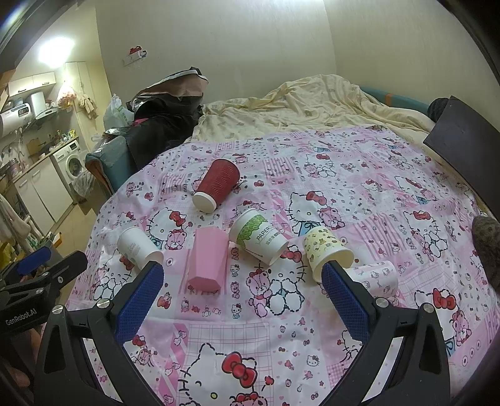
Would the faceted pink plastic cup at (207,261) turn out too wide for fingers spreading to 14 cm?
no

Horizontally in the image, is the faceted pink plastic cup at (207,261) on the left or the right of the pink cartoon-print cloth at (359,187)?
left

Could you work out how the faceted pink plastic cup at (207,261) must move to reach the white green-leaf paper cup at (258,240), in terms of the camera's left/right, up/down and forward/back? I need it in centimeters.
7.8 cm right / 3.2 cm up / 1.4 cm forward

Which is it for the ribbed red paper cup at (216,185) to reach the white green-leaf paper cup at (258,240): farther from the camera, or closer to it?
closer

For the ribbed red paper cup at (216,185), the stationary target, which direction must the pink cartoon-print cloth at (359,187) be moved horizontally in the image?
left

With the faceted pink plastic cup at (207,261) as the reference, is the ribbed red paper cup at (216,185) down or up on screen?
up

